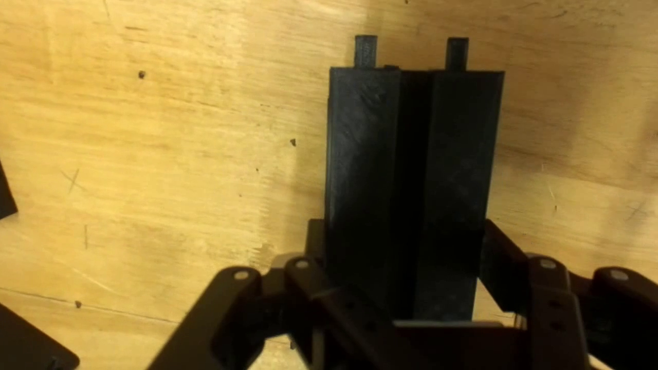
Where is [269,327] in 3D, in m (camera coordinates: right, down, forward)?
(-0.019, 0.043, 0.115)

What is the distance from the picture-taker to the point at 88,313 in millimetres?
267

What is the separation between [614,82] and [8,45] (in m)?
0.331

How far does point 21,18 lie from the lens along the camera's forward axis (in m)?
0.208

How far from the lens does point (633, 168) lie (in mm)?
210

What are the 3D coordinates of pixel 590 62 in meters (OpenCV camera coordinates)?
(0.134, -0.064, 0.195)

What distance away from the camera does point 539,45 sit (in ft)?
0.637

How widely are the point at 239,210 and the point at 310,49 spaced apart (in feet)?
0.344

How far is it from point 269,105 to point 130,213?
0.115 metres

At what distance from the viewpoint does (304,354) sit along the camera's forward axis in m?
0.115

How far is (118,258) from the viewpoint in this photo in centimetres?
25.1

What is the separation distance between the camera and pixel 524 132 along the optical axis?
208 mm

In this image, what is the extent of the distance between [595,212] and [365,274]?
0.153 meters

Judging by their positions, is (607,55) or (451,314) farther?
(607,55)

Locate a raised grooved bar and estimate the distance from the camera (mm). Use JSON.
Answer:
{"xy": [455, 164], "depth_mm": 146}

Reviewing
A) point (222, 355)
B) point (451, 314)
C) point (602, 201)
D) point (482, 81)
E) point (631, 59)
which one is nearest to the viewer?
point (222, 355)

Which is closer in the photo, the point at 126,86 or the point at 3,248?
the point at 126,86

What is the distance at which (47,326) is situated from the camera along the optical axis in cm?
27.4
